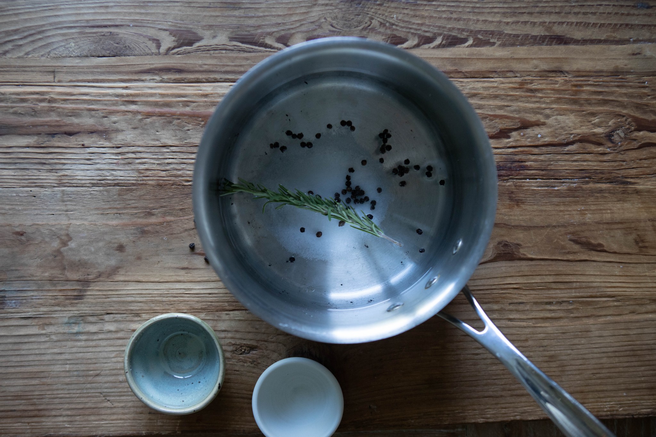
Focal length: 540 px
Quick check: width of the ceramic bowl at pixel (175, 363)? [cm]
Probably around 7.2cm.
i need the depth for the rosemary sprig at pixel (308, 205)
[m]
About 0.372m from the camera.
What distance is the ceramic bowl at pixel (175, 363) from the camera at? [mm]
About 397mm.
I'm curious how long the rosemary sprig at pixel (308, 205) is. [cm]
It comes to about 13.1cm.
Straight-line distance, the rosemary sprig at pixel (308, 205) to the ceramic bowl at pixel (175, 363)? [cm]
15.6cm or so.
